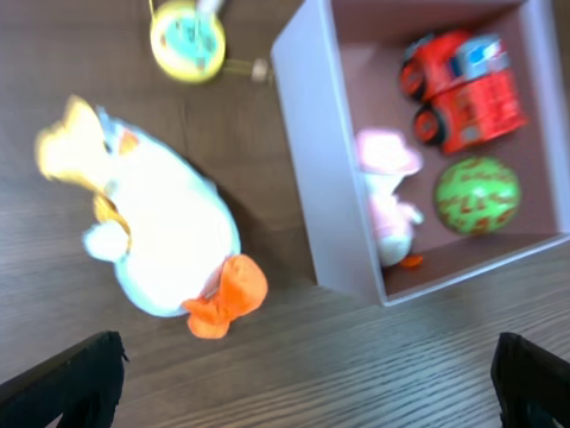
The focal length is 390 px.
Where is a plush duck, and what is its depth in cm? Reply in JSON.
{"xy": [162, 233], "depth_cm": 19.8}
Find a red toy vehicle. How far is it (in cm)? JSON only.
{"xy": [455, 77], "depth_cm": 30.2}
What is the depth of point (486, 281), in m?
0.379
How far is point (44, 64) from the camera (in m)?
0.243
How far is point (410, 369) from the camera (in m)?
0.340
